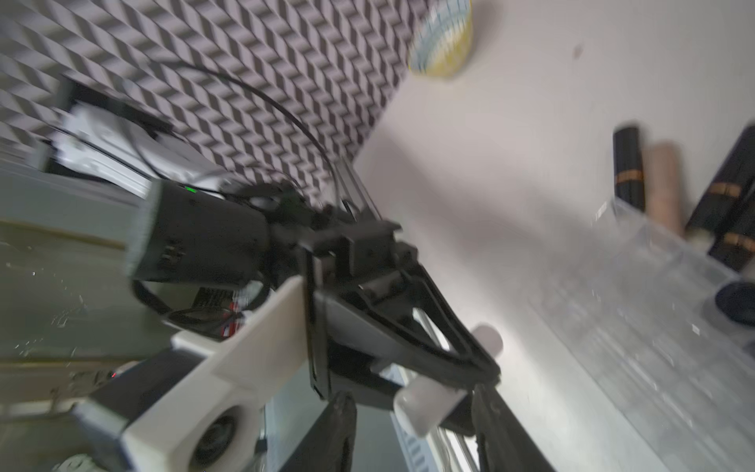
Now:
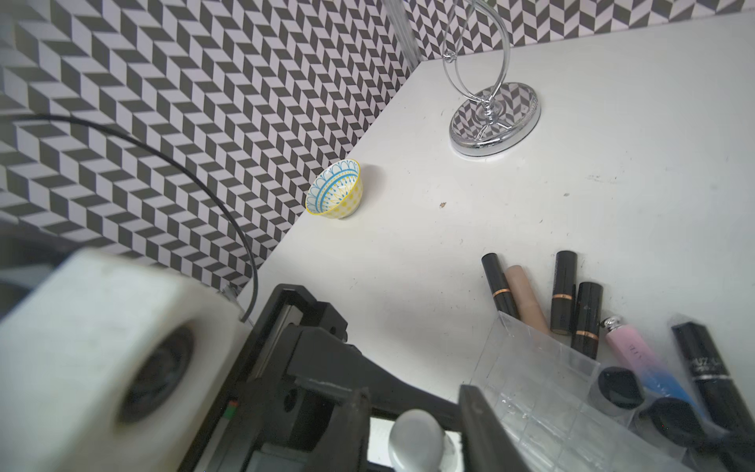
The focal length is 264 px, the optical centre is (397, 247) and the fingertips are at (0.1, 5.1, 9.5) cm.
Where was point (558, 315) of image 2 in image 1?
[706, 211]
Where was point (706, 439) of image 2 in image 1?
out of view
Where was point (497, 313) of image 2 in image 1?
[612, 198]
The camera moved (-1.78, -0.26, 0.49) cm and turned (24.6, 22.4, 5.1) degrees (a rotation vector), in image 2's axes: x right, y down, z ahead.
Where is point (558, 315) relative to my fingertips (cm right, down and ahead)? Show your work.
Match in image 1: (706, 211)
Lens distortion: small, but non-square pixels can throw off triangulation
Depth ≈ 25.4 cm
Right of the camera ≈ 15.3 cm
Down from the camera ≈ 6.0 cm
Offset = (right, down, depth) − fingertips = (15.3, 6.0, 25.4) − (0.1, 5.1, 9.5) = (15.2, 0.9, 15.9) cm
Would closing now pinch that exact spot? no
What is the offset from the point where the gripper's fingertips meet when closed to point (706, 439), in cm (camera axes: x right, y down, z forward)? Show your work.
Match in image 1: out of view, so can't triangulate
Depth ≈ 17.8 cm
Right of the camera ≈ 21.0 cm
Down from the camera ≈ 12.2 cm
Offset = (right, down, depth) − fingertips = (21.0, 12.2, 17.8) − (0.1, 5.1, 9.5) = (20.9, 7.1, 8.3) cm
Would closing now pinch that exact spot? no
